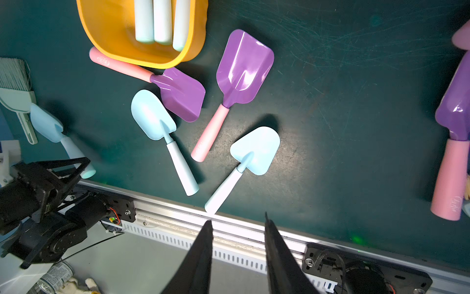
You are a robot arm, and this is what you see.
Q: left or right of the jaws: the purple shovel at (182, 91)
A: left
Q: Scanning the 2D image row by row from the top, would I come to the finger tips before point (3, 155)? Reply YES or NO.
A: NO
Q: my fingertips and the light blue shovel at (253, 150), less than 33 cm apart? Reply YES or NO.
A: YES
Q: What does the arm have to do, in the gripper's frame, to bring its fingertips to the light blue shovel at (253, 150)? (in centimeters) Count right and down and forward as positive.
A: 3, 5, 18
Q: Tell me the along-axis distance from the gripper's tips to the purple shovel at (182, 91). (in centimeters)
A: 21
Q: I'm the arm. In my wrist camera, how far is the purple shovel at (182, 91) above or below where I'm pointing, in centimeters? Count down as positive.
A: -3
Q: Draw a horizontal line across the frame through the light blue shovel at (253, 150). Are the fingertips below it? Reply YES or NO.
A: YES
